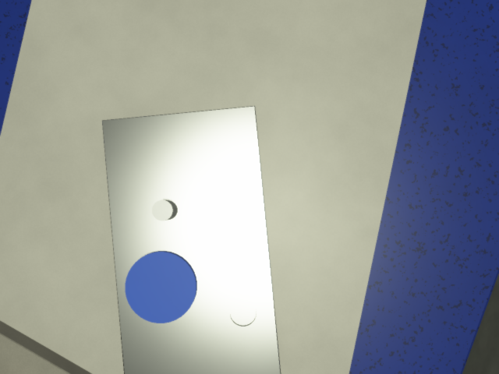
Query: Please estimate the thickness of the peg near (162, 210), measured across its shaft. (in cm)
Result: About 1.2 cm.
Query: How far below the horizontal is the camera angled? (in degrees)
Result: About 88 deg.
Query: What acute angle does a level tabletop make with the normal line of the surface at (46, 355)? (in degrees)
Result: About 1 deg.
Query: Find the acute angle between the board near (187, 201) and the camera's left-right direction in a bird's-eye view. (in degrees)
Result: About 85 deg.
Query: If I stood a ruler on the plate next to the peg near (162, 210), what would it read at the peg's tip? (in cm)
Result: About 2.4 cm.
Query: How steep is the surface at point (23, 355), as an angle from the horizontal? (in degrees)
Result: About 0 deg.
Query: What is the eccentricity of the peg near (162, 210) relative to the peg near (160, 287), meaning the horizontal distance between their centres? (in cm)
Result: About 4.6 cm.
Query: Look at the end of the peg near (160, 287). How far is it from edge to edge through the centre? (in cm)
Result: About 4.3 cm.
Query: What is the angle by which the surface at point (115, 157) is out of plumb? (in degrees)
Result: About 90 deg.
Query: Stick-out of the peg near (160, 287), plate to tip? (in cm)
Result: About 0.8 cm.
